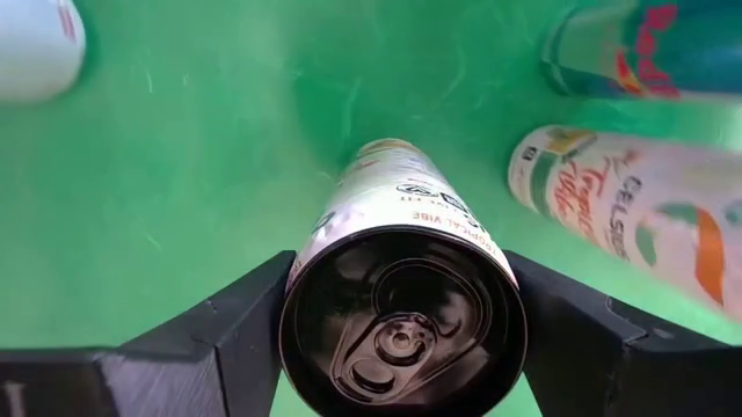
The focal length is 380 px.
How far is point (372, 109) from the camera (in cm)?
22.5
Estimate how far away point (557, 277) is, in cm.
8.6
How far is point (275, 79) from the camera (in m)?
0.214
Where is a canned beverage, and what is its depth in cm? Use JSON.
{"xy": [402, 317], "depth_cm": 8.0}
